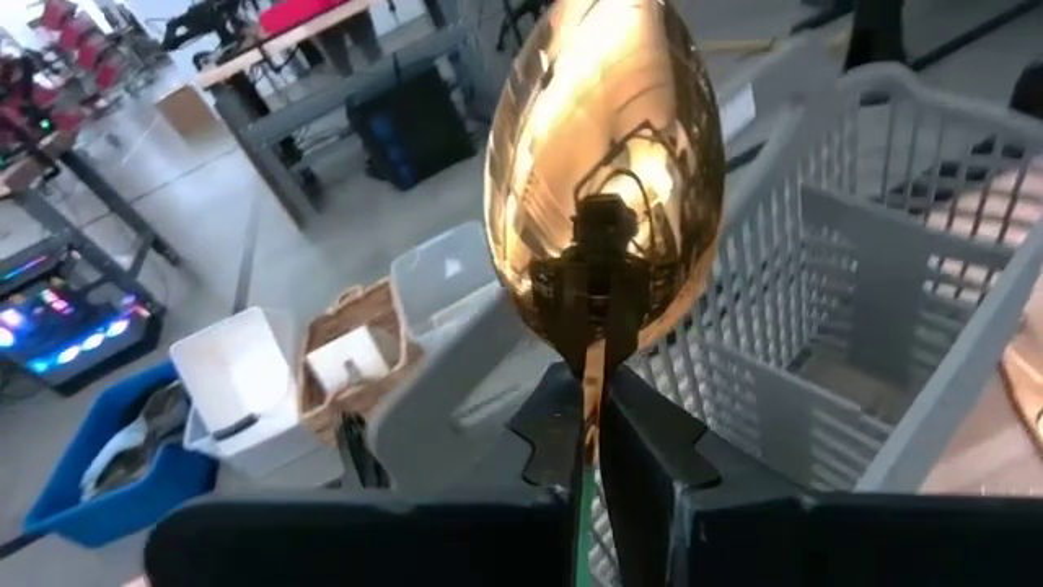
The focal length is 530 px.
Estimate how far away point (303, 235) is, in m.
2.800
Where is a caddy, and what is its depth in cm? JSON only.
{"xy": [848, 310], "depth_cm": 29.7}
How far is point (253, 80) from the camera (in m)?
2.741
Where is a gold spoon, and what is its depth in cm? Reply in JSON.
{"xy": [603, 163], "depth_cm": 9.2}
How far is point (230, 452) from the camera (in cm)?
142.1
